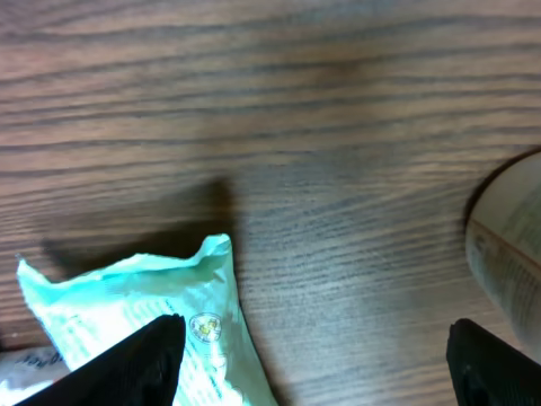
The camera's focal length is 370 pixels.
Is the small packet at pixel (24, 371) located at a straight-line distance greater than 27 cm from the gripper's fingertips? No
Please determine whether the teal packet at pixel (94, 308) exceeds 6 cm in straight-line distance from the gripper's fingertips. Yes
